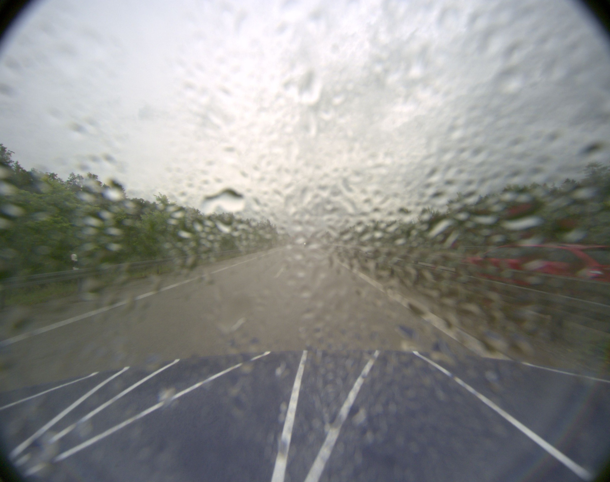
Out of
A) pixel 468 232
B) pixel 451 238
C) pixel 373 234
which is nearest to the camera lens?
pixel 468 232

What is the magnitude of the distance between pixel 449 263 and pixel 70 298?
63.1ft

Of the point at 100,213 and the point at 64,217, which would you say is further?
the point at 100,213

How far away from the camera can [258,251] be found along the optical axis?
35908 mm

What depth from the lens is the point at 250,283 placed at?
8.53 metres

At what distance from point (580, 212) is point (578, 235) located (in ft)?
5.57

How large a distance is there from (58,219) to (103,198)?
53.8m

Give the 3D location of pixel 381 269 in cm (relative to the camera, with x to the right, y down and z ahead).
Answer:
(401, 140, 1146)

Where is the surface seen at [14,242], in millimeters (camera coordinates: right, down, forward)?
(-11447, -22, 8416)

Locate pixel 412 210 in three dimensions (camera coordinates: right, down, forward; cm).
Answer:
(2016, -619, 4075)

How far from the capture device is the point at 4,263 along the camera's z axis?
816 cm

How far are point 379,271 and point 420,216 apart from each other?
2810 centimetres

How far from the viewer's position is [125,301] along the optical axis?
6428 mm

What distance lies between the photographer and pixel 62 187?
10.1 m

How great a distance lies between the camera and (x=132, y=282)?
9784mm

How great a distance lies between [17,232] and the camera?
324 inches

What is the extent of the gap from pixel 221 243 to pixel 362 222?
53435mm

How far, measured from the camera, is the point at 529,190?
18.9 meters

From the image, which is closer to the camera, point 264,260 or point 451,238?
point 264,260

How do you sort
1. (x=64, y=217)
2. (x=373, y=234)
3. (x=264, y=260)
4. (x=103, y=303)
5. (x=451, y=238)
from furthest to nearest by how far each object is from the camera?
(x=373, y=234) → (x=451, y=238) → (x=264, y=260) → (x=64, y=217) → (x=103, y=303)

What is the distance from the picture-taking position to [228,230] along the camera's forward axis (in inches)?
1280

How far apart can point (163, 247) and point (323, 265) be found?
1249 centimetres
